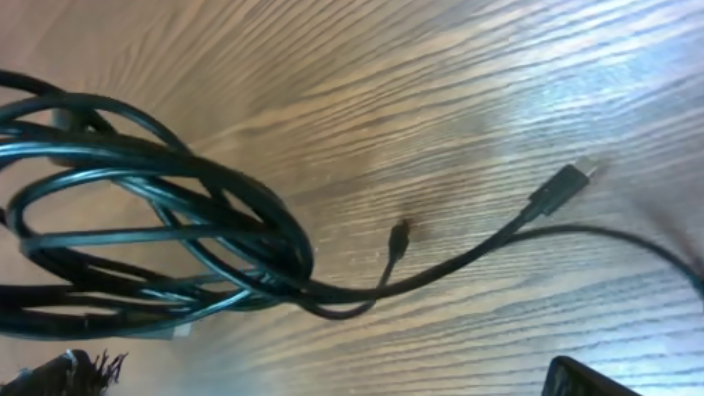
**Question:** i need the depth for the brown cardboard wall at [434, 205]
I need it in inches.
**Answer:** Not in view

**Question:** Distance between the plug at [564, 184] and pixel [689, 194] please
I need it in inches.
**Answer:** 2.2

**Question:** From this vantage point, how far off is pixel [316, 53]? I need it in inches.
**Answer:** 13.2

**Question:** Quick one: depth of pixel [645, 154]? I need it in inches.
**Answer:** 9.5

